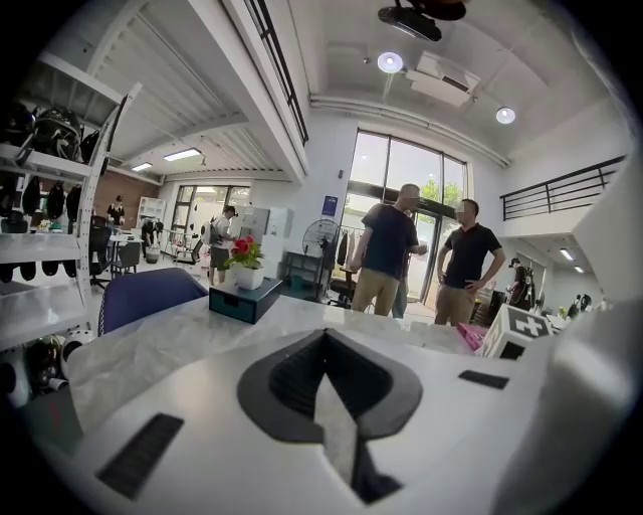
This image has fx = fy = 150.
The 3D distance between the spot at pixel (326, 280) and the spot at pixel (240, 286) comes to 3.0 metres.
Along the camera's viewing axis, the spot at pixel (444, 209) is 3.3 metres out.
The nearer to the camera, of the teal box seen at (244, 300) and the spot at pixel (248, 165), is the teal box seen at (244, 300).
